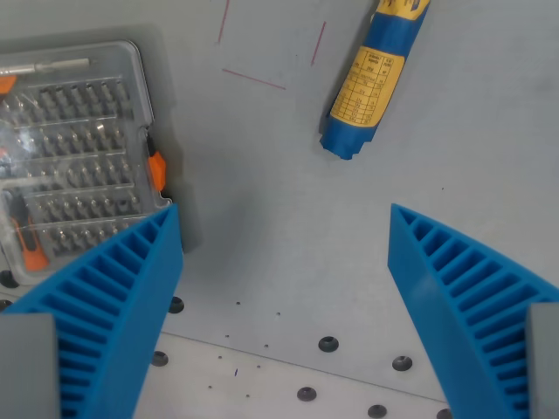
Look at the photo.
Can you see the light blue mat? no
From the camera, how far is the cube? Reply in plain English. No cube in view, so I can't say.
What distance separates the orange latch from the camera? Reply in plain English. I'd say 38.0 cm.
